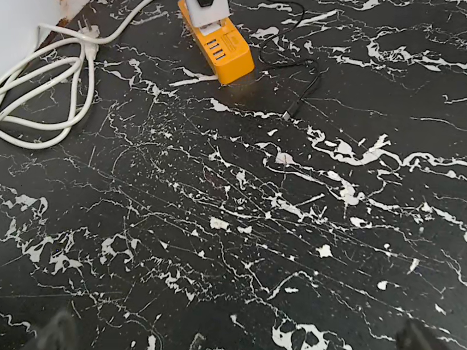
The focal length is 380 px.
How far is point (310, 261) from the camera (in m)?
0.334
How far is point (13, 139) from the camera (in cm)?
49.5
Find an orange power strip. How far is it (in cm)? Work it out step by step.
Pixel: (227, 52)
Endpoints: (198, 45), (234, 25)
Apparent size = √((234 − 198)² + (45 − 25)²) = 41 px
Real size ≈ 5.1 cm
Depth = focal length × real size / apparent size = 380 × 5.1 / 41 = 47.3 cm
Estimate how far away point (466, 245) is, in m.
0.314
